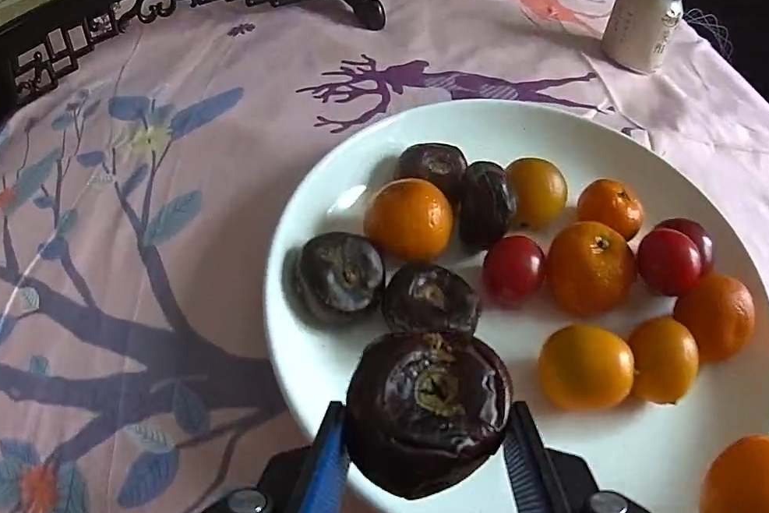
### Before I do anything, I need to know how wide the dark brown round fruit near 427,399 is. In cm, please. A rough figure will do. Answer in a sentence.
The width across the dark brown round fruit near 427,399 works out to 4 cm.

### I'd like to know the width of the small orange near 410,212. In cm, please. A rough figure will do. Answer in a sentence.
A gripper closing on the small orange near 410,212 needs an opening of about 4 cm.

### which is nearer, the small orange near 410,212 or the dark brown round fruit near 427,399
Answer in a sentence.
Out of the small orange near 410,212 and the dark brown round fruit near 427,399, closest to the camera is the dark brown round fruit.

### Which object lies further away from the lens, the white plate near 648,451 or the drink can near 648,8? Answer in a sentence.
Between the drink can near 648,8 and the white plate near 648,451, the one that lies farther from the camera is the drink can.

